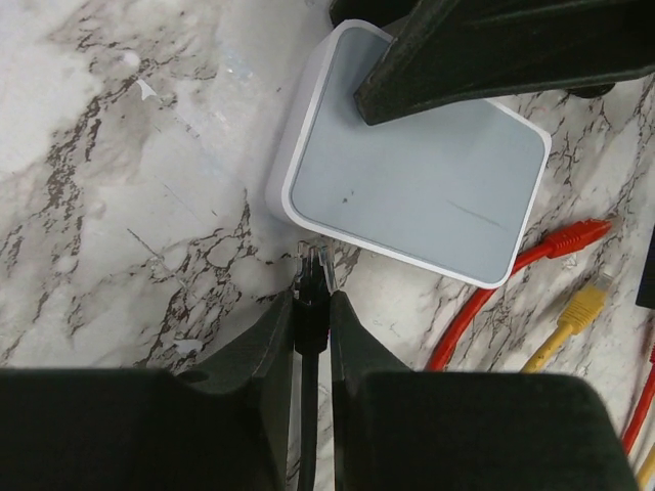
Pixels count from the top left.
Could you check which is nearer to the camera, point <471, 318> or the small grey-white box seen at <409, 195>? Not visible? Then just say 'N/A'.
In this photo, of point <471, 318> and the small grey-white box seen at <409, 195>, the one closer to the camera is the small grey-white box seen at <409, 195>.
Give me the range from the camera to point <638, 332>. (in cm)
The camera's distance to point <638, 332> comes out to 24.5 centimetres.
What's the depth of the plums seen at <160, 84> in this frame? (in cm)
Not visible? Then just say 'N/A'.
N/A
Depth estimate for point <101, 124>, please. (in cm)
Point <101, 124> is at a depth of 12.2 centimetres.
